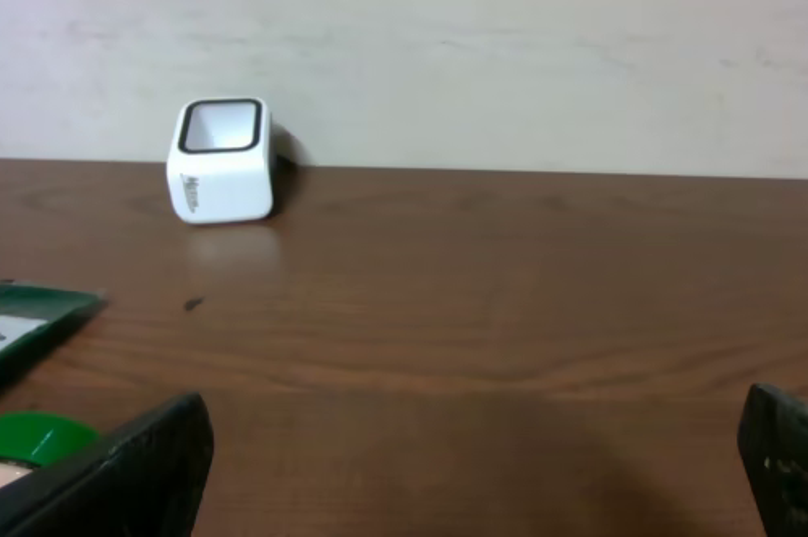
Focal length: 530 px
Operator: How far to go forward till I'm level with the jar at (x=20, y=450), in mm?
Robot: 79 millimetres
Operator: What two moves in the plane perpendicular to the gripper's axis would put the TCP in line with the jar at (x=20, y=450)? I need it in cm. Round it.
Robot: 18 centimetres left; 9 centimetres down
